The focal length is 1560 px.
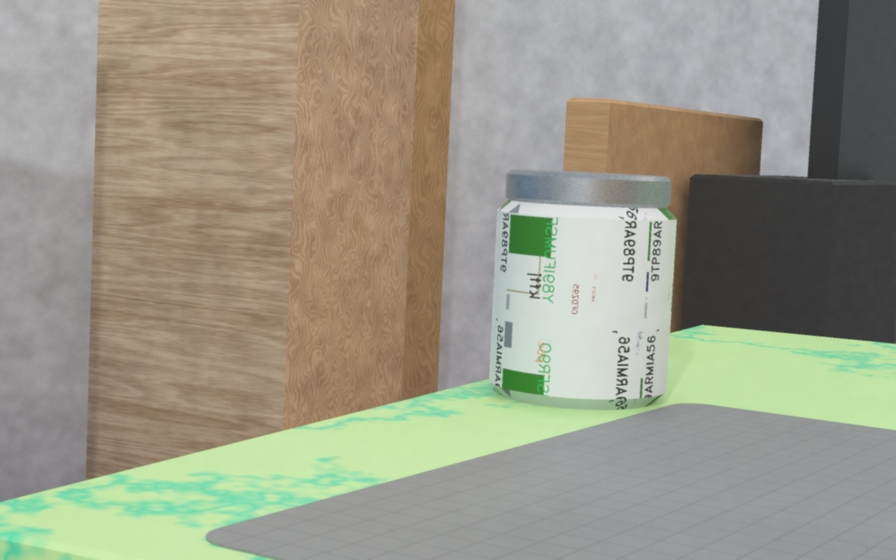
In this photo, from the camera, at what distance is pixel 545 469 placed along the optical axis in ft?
1.920

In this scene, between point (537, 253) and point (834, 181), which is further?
point (834, 181)

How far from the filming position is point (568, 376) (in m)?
0.722

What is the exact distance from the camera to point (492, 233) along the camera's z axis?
3258 millimetres

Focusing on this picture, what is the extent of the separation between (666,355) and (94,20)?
7.547 feet

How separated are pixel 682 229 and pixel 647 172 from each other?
0.144 metres

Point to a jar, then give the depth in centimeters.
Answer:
[583,289], 71.8 centimeters

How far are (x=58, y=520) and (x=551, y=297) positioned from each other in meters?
0.303

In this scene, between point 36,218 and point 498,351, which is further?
point 36,218

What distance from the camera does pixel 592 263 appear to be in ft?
2.353

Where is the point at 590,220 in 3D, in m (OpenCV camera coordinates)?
(0.065, -0.027, 0.716)

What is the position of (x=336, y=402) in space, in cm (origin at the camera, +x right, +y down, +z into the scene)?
(-14.2, 15.7, 199.5)

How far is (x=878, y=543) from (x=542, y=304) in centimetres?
25.8

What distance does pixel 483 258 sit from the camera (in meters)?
3.254

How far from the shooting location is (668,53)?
11.158ft

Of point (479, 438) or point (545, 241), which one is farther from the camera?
point (545, 241)

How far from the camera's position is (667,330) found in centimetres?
74.7

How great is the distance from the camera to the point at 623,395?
0.727 m
